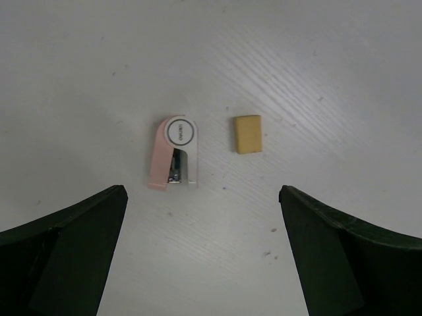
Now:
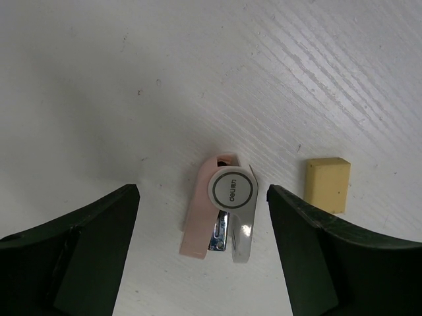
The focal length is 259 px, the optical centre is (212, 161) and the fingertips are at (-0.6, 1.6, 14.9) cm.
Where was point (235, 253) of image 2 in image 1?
[187, 181]
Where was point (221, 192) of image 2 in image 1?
[173, 134]
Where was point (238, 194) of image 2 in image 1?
[184, 135]
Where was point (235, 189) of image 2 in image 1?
[182, 131]
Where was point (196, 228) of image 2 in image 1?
[158, 165]
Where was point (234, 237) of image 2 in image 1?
[185, 169]
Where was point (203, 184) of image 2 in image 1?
[160, 130]
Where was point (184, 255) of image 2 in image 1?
[151, 189]
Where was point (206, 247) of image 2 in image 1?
[166, 181]
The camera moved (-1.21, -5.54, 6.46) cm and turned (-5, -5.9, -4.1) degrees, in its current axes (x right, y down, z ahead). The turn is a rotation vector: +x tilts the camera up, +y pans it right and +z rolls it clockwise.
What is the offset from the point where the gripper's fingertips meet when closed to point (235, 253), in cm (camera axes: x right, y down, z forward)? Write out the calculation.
Match in image 1: (187, 181)
Lens distortion: small
With the camera's turn undone = (187, 181) rotated by (5, 5.9, 4.1) degrees = (213, 157)
Shift in y = 157 - 253 = -96 px
Pixels from centre = 157 - 161 = -4 px
Depth = (focal length * move down - pixels from centre * move ahead) / shift = (259 * (-5.54) - (-4) * 6.46) / (-96) = (-1434.86 - (-25.84)) / (-96) = -1409.02 / (-96) = 14.7 cm
Right of the camera = (x - centre x) * depth / focal length = (235 - 212) * 14.7 / 259 = 1.3 cm
Down from the camera = (y - centre y) * depth / focal length = (253 - 161) * 14.7 / 259 = 5.2 cm
Offset = (right, down, depth) - fingertips = (1.3, 5.2, 14.7) - (-0.6, 1.6, 14.9) = (1.9, 3.6, -0.2) cm
Between the fingers? no
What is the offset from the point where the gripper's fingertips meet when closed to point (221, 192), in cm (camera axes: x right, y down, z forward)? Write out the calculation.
Match in image 1: (173, 134)
Lens distortion: small
With the camera's turn undone = (173, 134) rotated by (5, 5.9, 4.1) degrees = (202, 109)
Shift in y = 109 - 192 = -83 px
Pixels from centre = 109 - 161 = -52 px
Depth = (focal length * move down - pixels from centre * move ahead) / shift = (259 * (-5.54) - (-52) * 6.46) / (-83) = (-1434.86 - (-335.92)) / (-83) = -1098.94 / (-83) = 13.2 cm
Right of the camera = (x - centre x) * depth / focal length = (221 - 212) * 13.2 / 259 = 0.5 cm
Down from the camera = (y - centre y) * depth / focal length = (192 - 161) * 13.2 / 259 = 1.6 cm
Offset = (right, down, depth) - fingertips = (0.5, 1.6, 13.2) - (-0.6, 1.6, 14.9) = (1.1, 0.0, -1.7) cm
Between the fingers? maybe
